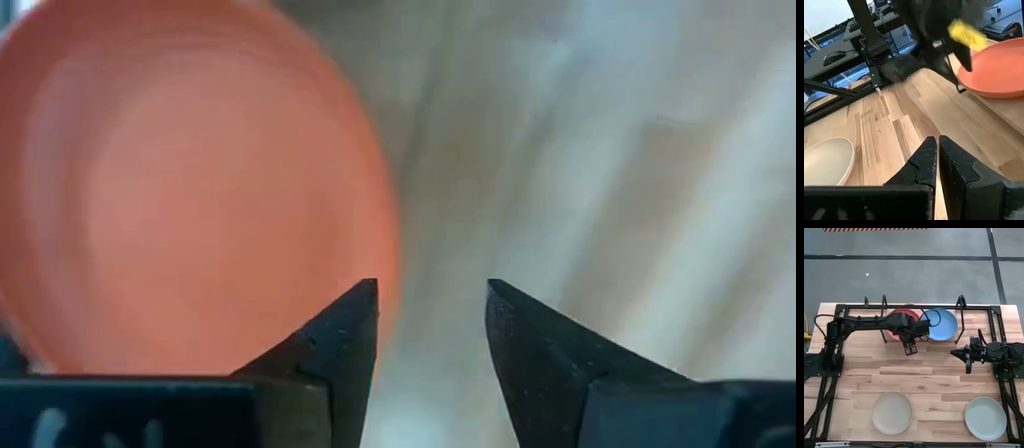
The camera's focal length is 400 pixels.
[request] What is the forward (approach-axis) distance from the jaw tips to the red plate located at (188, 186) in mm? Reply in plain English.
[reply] Still 78 millimetres.
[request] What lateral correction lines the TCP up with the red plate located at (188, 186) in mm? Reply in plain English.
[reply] Looks like 106 millimetres to the left.
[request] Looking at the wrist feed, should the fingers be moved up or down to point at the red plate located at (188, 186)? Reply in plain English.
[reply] Up from the camera's view.
